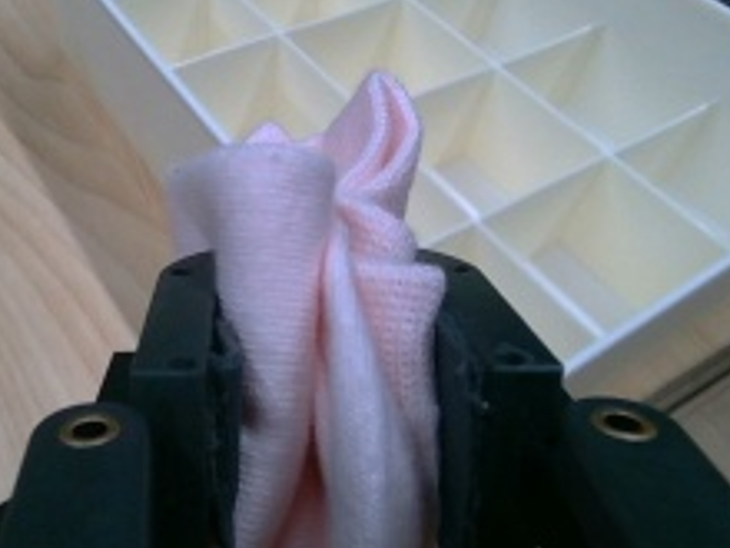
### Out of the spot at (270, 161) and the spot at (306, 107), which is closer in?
spot at (270, 161)

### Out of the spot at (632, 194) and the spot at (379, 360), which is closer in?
spot at (379, 360)

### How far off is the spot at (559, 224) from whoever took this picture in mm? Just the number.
273

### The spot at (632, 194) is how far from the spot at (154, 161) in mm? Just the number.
175

